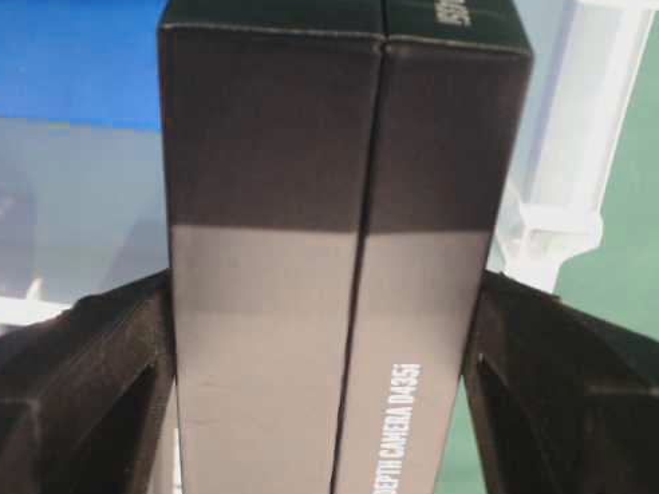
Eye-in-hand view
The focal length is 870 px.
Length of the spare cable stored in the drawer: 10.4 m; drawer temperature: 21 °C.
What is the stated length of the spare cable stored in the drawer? 10.4 m
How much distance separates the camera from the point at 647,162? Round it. Somewhere near 45 centimetres.
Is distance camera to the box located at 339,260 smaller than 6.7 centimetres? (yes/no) no
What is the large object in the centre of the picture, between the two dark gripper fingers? A depth camera box
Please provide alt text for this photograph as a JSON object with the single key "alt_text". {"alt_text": "A dark product box with white lettering between two black gripper fingers, with blue, white and green areas behind it."}
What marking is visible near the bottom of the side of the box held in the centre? White capital lettering there reads "DEPTH CAMERA D435i".
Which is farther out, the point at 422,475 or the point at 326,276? It's the point at 422,475.
